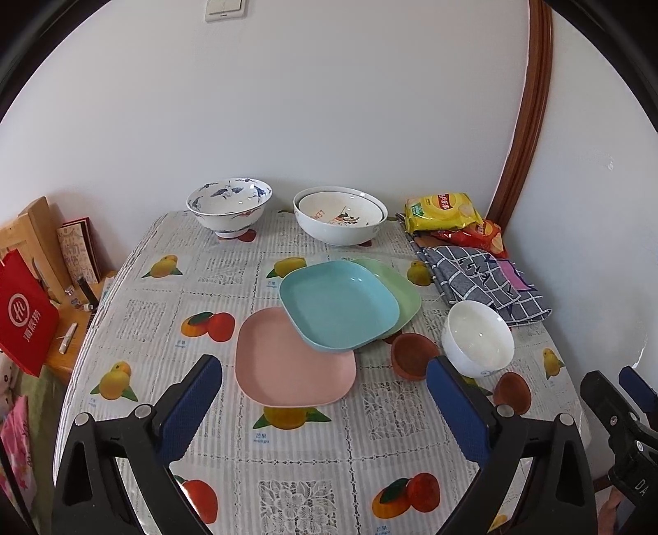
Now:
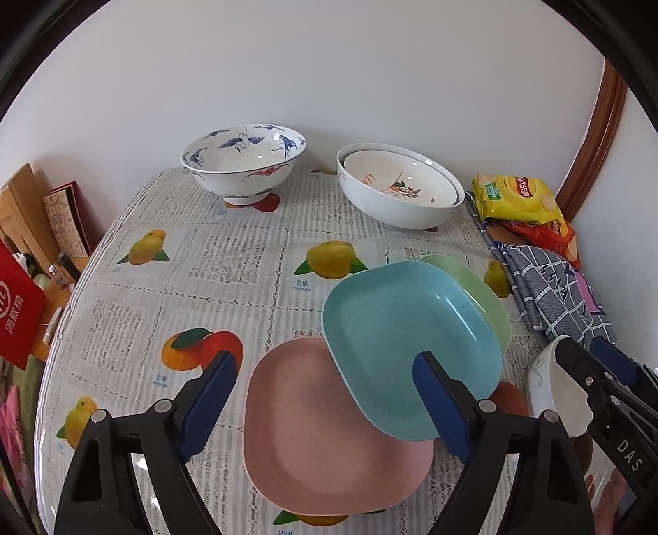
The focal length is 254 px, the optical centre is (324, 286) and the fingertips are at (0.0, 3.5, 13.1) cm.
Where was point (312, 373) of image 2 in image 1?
[278, 328]
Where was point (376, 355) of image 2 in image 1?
[316, 314]
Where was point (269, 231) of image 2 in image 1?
[249, 254]
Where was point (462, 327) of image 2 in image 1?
[371, 295]
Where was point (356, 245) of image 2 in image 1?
[307, 258]
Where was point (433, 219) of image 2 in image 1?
[364, 235]
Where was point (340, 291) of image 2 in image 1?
[290, 279]
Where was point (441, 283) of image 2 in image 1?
[356, 271]
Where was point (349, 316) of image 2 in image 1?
[297, 293]
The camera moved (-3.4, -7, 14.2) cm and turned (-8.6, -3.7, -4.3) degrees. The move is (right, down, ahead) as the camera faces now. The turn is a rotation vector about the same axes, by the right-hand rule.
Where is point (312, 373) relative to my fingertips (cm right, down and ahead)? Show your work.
Match in image 1: (278, 328)
Lens distortion: small
With the camera's turn undone = (278, 328) rotated by (8.6, 3.7, 4.3) degrees = (294, 286)
Parallax in y = 286 - 373 = -87 px
Pixels from centre = 286 - 286 = 0 px
Depth = (focal length * move down - pixels from centre * move ahead) / parallax = (254 * (-7) - 0 * 14.2) / (-87) = (-1778 - 0) / (-87) = -1778 / (-87) = 20.4 cm
Right of the camera: about -1.0 cm
Down from the camera: about 7.3 cm
Offset = (right, down, depth) - fingertips = (-1.0, 7.3, 20.4) - (0.0, 3.5, 13.1) = (-1.0, 3.8, 7.3) cm
Is that point where the fingertips would close? no
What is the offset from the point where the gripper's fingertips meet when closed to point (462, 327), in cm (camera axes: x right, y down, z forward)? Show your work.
Match in image 1: (371, 295)
Lens distortion: too large to triangulate
Depth by eye: about 20.2 cm
Right of the camera: about 12.4 cm
Down from the camera: about 3.7 cm
Offset = (right, down, depth) - fingertips = (12.4, 3.7, 20.2) - (0.0, 3.5, 13.1) = (12.4, 0.2, 7.1) cm
Is that point where the fingertips would close? no
